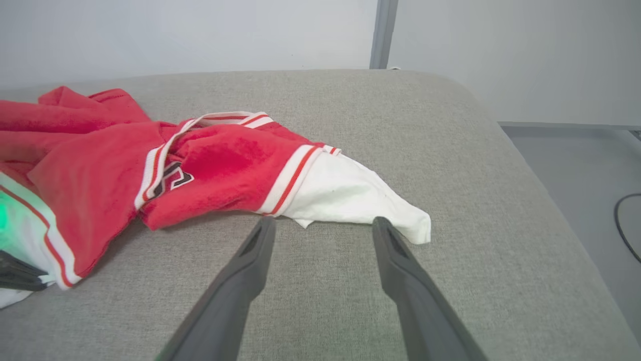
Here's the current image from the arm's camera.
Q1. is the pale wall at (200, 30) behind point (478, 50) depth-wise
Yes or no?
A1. No.

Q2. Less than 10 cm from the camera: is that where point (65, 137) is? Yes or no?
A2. No.

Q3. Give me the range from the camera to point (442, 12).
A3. About 52.1 cm.

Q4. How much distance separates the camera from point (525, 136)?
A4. About 81.0 cm.

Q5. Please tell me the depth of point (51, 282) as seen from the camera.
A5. About 17.7 cm.

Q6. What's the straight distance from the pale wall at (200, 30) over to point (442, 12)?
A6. About 51.2 cm.

